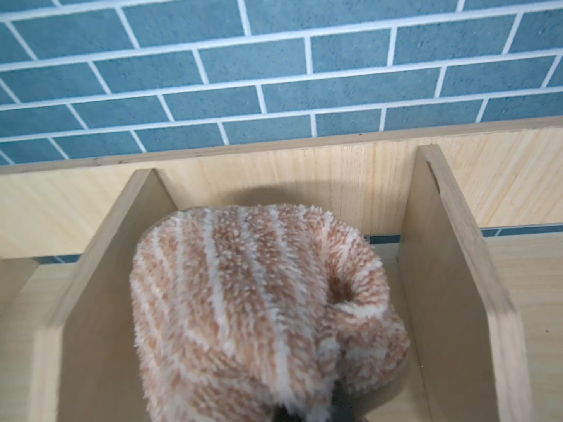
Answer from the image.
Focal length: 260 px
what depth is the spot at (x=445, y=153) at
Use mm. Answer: 161 millimeters
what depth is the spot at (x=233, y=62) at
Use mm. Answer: 311 millimeters
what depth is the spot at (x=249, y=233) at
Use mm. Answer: 101 millimeters
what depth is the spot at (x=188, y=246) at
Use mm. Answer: 101 millimeters
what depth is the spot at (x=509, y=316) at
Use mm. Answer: 89 millimeters
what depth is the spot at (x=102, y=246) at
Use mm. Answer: 137 millimeters
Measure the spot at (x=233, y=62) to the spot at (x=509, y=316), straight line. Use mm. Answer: 326 millimeters
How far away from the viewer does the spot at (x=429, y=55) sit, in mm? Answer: 287 millimeters
